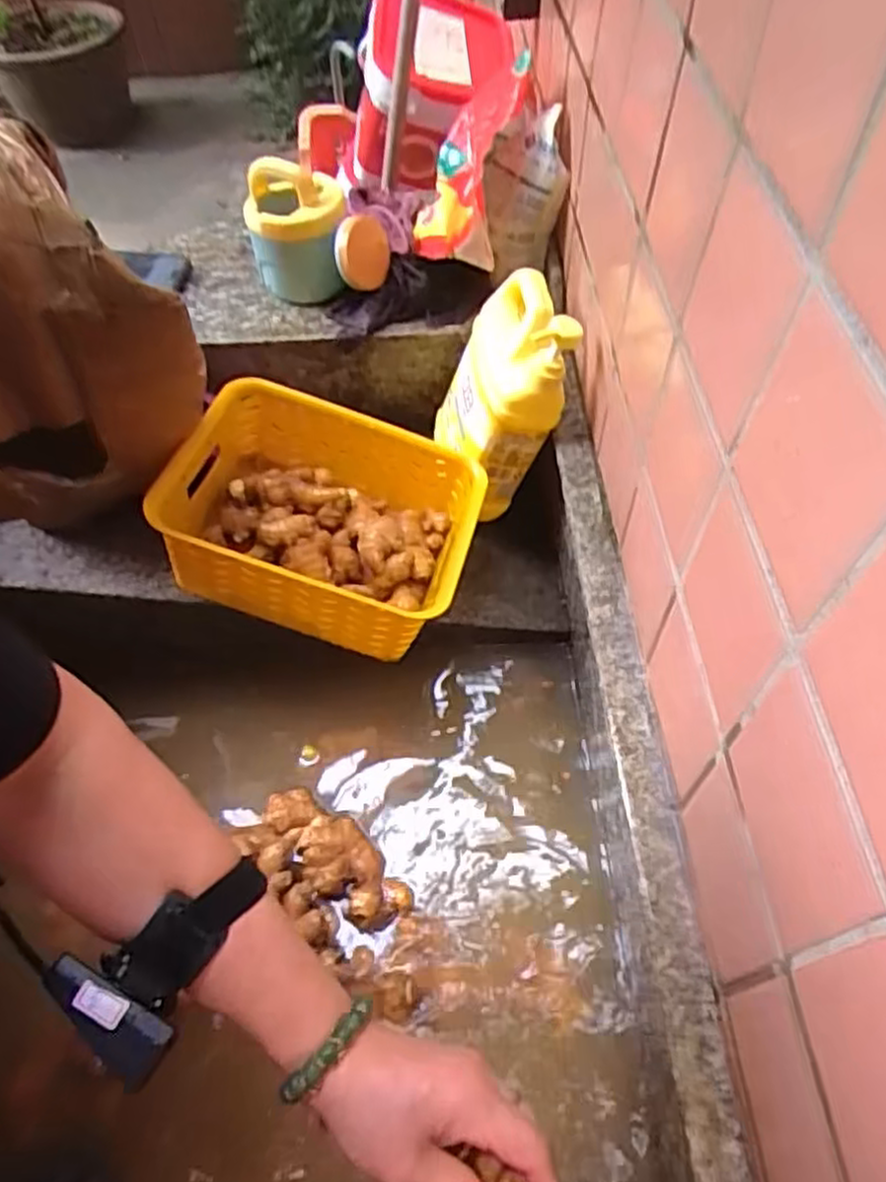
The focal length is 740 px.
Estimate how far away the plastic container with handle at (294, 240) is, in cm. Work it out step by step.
Opposite edges: (293, 161), (293, 304)
Actual size: about 14.8 cm
Apparent size = 304 - 161 = 143 px
Depth = focal length * actual size / apparent size = 740 * 14.8 / 143 = 76.6 cm
